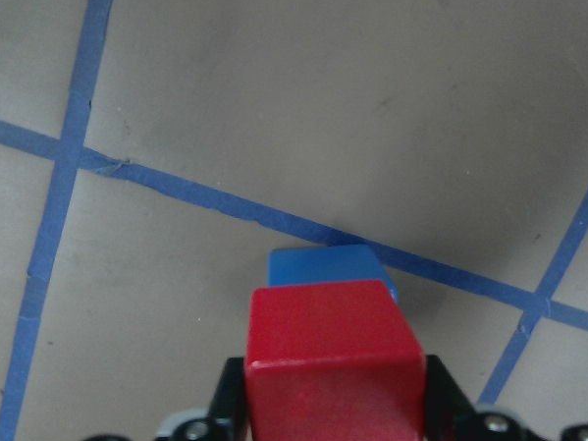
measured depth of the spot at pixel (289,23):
19.0 cm
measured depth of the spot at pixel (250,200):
21.0 cm
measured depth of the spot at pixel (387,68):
19.7 cm
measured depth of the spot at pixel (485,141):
20.8 cm
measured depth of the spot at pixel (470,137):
20.7 cm
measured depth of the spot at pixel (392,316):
14.6 cm
